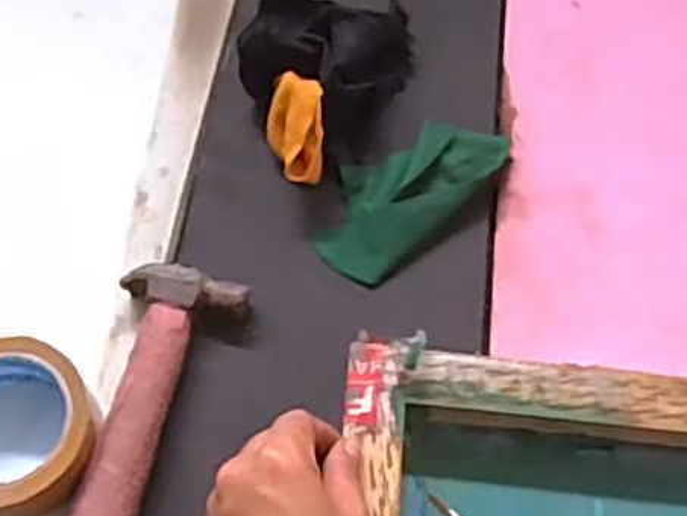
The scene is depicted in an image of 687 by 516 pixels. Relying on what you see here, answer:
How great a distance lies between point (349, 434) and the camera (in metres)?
0.57

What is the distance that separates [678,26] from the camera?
2.457ft

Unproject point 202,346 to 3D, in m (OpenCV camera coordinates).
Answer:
(-0.093, 0.058, 0.635)

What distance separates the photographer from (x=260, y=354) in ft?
2.09

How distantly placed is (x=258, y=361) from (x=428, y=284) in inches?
4.92

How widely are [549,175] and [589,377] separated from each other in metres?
0.16

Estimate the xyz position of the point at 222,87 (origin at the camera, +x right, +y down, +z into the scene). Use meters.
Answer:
(-0.091, -0.127, 0.705)

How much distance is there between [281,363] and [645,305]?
24.5cm

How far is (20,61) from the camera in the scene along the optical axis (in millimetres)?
729

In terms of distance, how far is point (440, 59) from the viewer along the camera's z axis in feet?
2.40

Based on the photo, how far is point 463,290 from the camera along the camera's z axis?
25.65 inches

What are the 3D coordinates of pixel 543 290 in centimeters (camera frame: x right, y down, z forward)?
(13.3, 2.1, 65.2)

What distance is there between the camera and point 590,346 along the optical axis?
0.64 metres

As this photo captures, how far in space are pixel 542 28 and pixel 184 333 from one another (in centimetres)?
36.4

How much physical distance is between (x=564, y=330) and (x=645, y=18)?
0.27 meters

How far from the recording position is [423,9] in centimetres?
75.3

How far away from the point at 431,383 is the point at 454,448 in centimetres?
5.7

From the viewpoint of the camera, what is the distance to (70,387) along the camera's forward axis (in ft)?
1.88
